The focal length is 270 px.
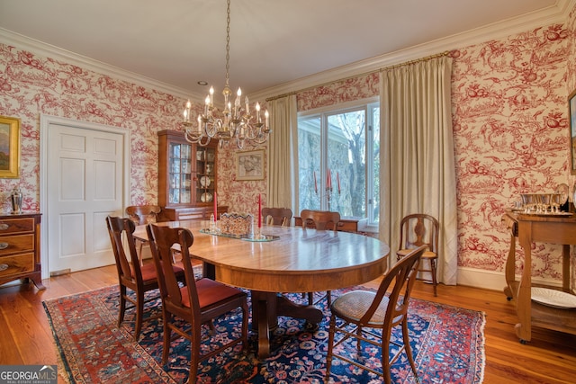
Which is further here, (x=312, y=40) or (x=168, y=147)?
(x=168, y=147)

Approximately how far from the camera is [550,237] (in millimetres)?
1875

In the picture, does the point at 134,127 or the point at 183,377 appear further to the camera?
the point at 134,127

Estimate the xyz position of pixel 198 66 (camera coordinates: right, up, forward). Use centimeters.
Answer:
(-124, 174, 378)

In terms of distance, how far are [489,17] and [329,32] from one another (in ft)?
5.23

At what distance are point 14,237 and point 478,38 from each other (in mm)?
5390

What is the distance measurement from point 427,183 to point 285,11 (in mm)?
2424

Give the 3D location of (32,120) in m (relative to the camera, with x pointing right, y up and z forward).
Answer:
(-3.04, 0.86, 3.26)

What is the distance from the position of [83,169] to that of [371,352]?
161 inches

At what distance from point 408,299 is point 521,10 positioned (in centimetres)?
308

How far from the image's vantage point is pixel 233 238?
6.95ft

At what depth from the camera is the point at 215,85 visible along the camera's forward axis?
4473 millimetres

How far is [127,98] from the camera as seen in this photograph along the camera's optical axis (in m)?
4.05

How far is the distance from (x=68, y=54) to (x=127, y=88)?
741 millimetres

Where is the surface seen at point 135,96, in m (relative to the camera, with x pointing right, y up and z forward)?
(-2.31, 1.44, 4.14)

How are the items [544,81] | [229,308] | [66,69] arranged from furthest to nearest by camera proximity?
[66,69] > [544,81] > [229,308]

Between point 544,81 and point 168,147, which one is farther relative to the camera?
point 168,147

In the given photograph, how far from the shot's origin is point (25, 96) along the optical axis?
3.21 metres

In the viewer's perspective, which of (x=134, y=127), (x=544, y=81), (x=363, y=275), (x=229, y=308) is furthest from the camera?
(x=134, y=127)

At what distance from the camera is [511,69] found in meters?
2.88

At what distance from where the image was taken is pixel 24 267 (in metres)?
2.90

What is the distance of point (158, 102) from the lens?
14.5 feet

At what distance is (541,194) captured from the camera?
2328 millimetres
